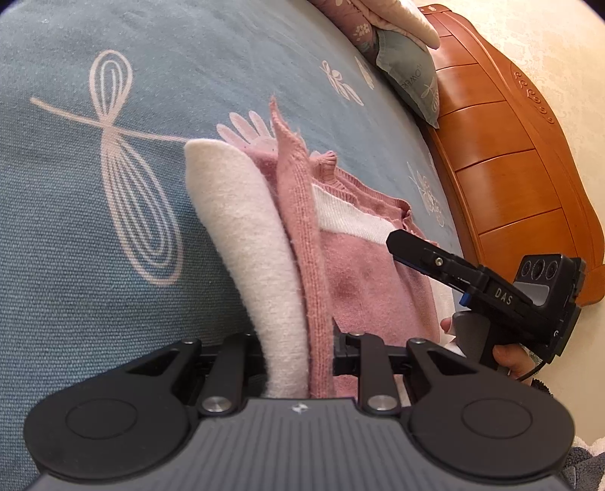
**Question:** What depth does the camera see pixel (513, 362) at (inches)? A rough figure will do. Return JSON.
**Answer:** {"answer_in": 7}

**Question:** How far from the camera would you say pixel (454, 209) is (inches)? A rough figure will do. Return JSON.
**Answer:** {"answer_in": 35}

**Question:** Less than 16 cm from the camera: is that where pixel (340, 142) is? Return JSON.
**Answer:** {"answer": false}

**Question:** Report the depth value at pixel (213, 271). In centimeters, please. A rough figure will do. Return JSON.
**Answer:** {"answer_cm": 12}

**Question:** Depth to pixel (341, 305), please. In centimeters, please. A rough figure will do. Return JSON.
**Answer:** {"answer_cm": 17}

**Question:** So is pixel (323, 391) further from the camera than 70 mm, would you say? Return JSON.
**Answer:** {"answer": true}

